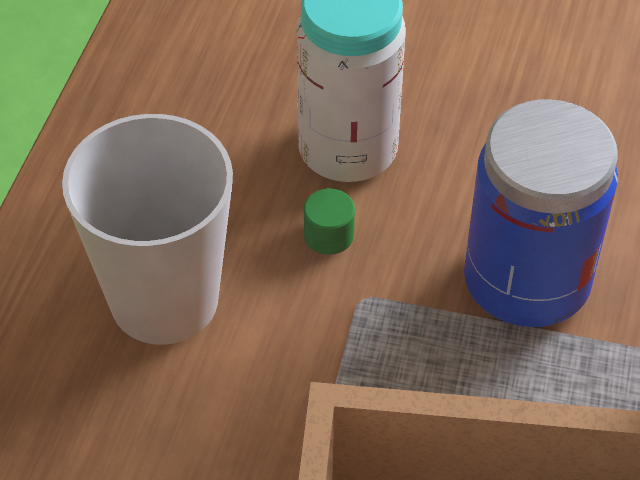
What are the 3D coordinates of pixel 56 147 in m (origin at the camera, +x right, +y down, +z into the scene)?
(-0.159, -0.056, 0.946)

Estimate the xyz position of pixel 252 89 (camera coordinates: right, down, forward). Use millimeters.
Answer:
(-42, -94, 974)

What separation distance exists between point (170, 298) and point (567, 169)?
215 millimetres

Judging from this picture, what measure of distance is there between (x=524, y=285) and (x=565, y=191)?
0.244ft

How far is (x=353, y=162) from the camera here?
2.980 ft

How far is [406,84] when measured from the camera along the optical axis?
0.977 metres

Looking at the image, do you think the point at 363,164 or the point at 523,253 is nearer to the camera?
the point at 523,253

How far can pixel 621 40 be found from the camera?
100.0cm

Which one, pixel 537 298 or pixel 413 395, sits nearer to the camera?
pixel 413 395

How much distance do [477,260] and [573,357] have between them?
0.250 feet

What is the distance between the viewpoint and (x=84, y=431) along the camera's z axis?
2.717ft

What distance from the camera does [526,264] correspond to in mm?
814

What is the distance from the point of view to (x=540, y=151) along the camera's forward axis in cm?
78.9

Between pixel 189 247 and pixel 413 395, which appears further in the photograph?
pixel 189 247

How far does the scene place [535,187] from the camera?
0.775 meters

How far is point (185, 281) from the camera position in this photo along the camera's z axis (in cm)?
80.7

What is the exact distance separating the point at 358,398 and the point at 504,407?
0.065 metres
